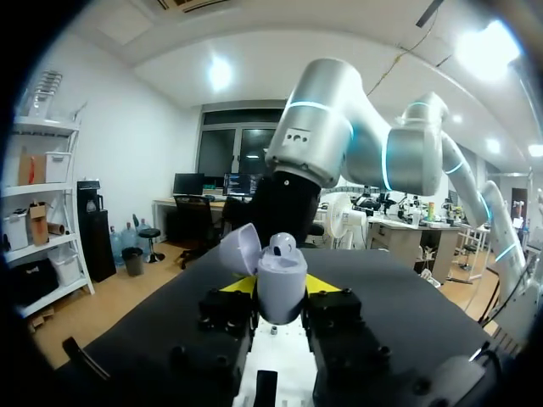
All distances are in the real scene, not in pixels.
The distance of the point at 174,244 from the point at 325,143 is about 2.95 meters.
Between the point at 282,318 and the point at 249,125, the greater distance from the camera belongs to the point at 249,125.
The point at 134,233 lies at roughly 1.63 meters from the camera.
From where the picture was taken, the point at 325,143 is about 0.18 meters away.
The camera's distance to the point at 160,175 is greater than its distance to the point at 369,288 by 1.99 meters.
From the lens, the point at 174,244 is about 2.46 meters away.
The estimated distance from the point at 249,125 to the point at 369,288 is 3.21 meters.
